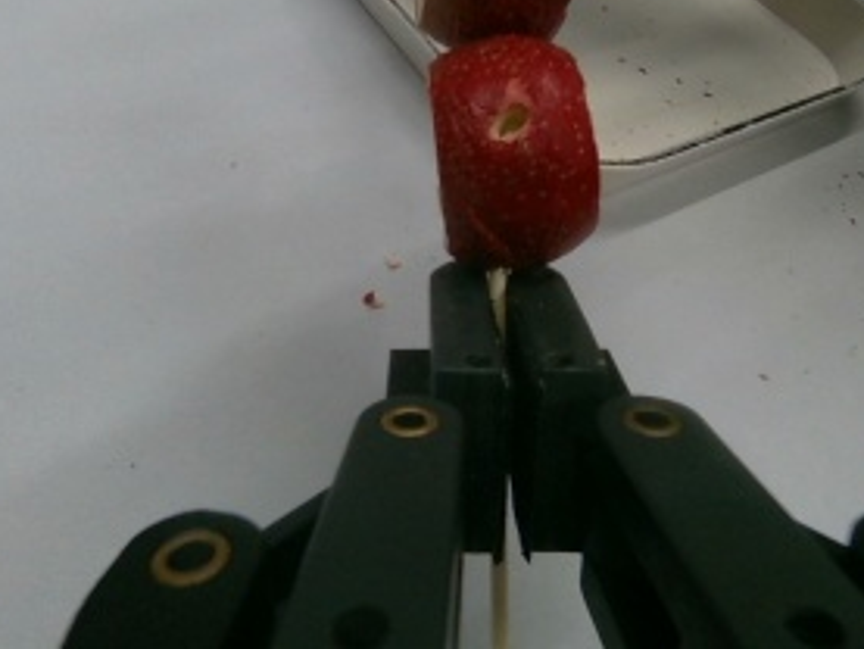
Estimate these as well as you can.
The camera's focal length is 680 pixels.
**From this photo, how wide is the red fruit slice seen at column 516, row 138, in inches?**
around 0.8 in

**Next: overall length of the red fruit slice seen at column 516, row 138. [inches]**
around 1.2 in

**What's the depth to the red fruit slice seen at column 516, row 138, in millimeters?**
around 85 mm

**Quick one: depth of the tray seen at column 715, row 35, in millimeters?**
around 219 mm

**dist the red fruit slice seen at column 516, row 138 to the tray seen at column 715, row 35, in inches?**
around 6.7 in

